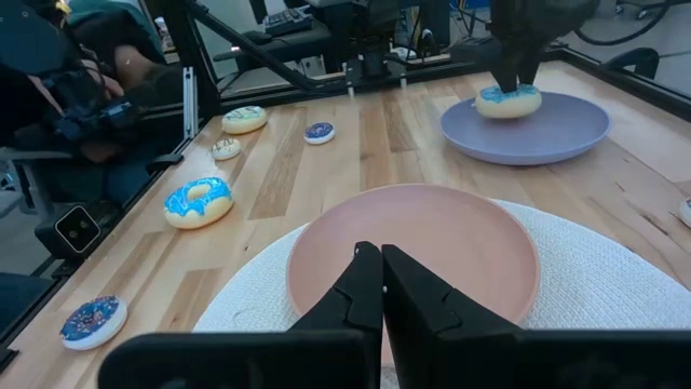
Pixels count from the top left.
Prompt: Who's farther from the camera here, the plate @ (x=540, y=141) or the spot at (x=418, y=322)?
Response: the plate @ (x=540, y=141)

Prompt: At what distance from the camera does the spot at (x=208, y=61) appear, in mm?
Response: 735 millimetres

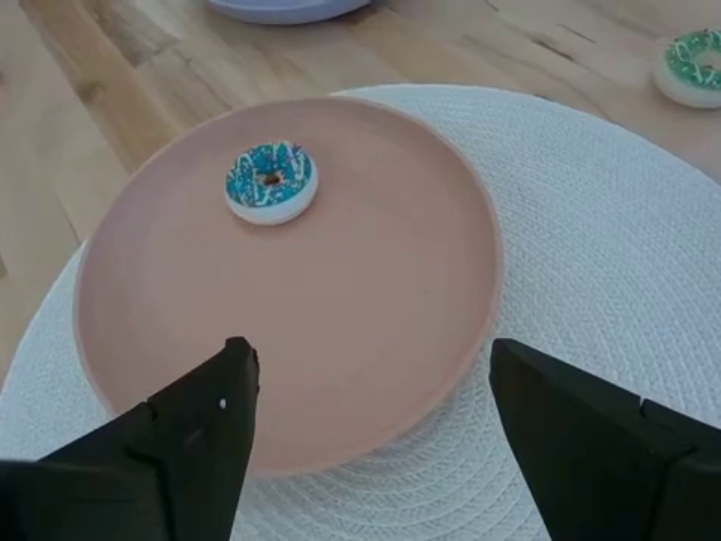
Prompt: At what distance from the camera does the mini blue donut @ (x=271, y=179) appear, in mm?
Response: 246 millimetres

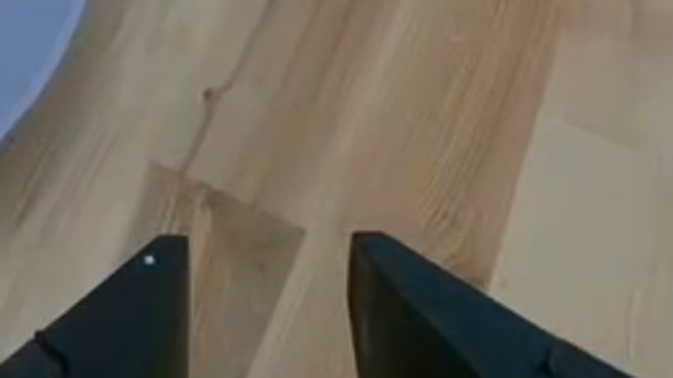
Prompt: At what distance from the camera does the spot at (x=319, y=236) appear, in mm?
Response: 200 millimetres

